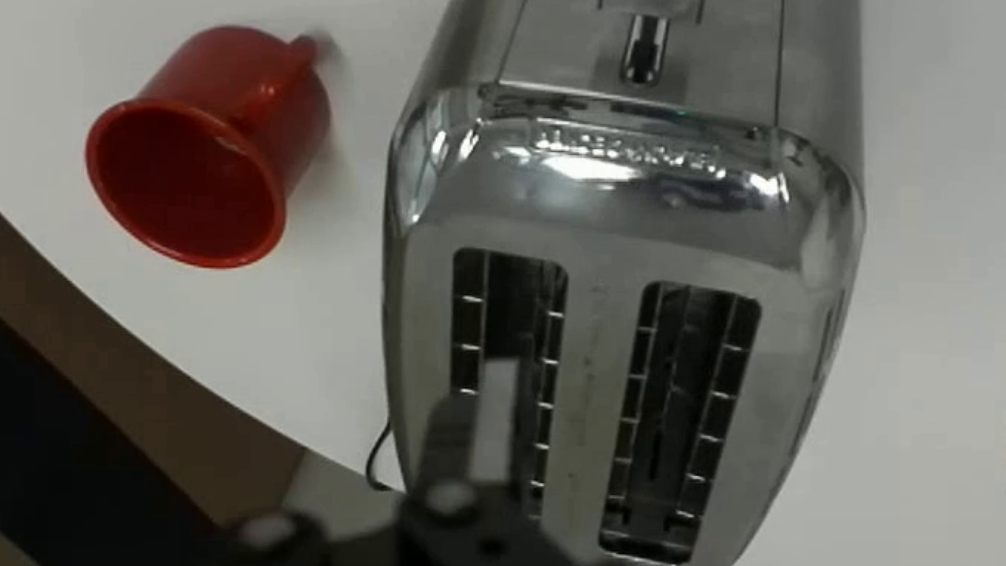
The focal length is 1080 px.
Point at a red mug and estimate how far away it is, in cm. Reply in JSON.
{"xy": [256, 98], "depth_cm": 46.3}
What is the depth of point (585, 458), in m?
0.377
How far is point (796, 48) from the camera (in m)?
0.329
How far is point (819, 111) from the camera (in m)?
0.317
